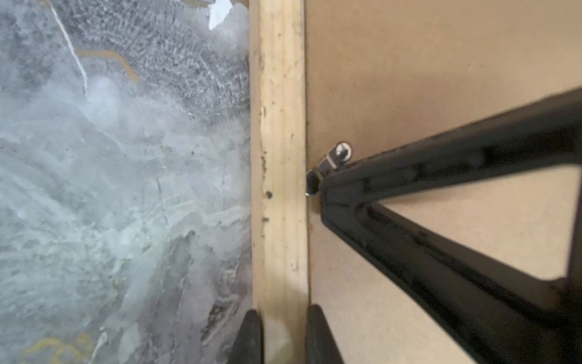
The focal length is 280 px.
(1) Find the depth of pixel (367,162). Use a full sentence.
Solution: Relative to the camera, pixel (367,162) sits at a depth of 8.0 cm.
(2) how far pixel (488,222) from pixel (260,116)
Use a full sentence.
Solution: The direct distance between pixel (488,222) and pixel (260,116) works out to 11.8 cm.
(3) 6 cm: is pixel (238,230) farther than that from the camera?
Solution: yes
